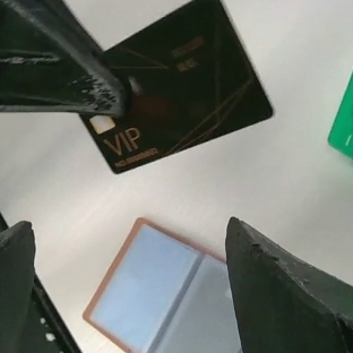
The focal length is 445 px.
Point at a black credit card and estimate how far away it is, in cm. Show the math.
Pixel: (199, 75)
Endpoints: (138, 31), (194, 146)
Span in pixels = sqrt((194 - 138)^2 + (146 - 31)^2) = 128 px
Real span ≈ 5.4 cm
Distance from the camera = focal length * real span / span in pixels = 445 * 5.4 / 128 = 18.8 cm
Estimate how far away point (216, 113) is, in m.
0.182
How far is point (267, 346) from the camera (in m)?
0.103
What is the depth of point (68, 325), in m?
0.401
